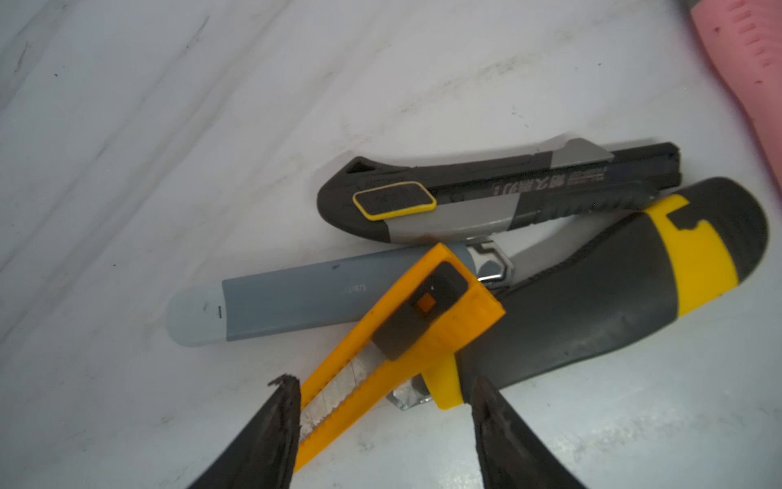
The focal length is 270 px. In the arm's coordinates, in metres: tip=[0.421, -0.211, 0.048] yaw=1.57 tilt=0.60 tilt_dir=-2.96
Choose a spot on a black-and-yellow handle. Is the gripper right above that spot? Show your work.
Black-and-yellow handle: pixel (680, 252)
Where the gripper would land: (392, 377)
Error right in the picture ≈ 0.110 m
Error up in the picture ≈ 0.046 m
Picture right, in the arm's axes = (cos(yaw), sin(yaw)) = (cos(1.57), sin(1.57)) = (0.001, 1.000)
Picture up, in the arm's axes = (-sin(yaw), cos(yaw)) = (-1.000, 0.001)
Move = error right * picture right + error up * picture up = 0.110 * (0.001, 1.000) + 0.046 * (-1.000, 0.001) = (-0.046, 0.110) m
Goal = tip + move = (0.421, -0.211) + (-0.046, 0.110) = (0.375, -0.101) m
Length of the move = sqrt((-0.046)^2 + 0.110^2) = 0.119 m
Lined up (within 0.02 m)? 0.119 >= 0.02, so no
